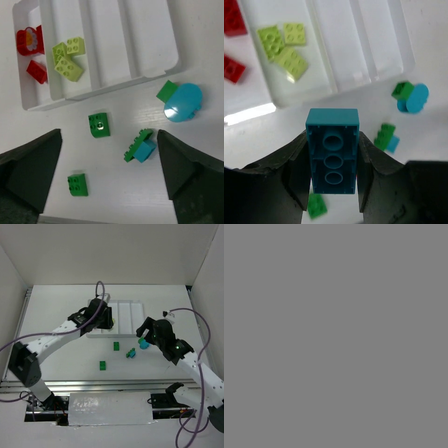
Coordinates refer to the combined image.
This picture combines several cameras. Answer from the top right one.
What is the distance between the camera and the cyan brick at pixel [333, 160] (mm)? Return JSON.
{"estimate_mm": 127}
Which is the far one, the white tray at pixel [305, 99] or the point at [327, 187]? Return JSON.
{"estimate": "white tray at pixel [305, 99]"}
What distance separates the point at [273, 88] from the camera (mm)? Return JSON.
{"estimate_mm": 304}
Tell me how much more distant the point at [250, 13] is than the point at [314, 171]. (Unit: mm) Return JSON.
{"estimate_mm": 163}
Depth of the point at [274, 161] from the viewer (mm)? Return JSON.
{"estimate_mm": 82}
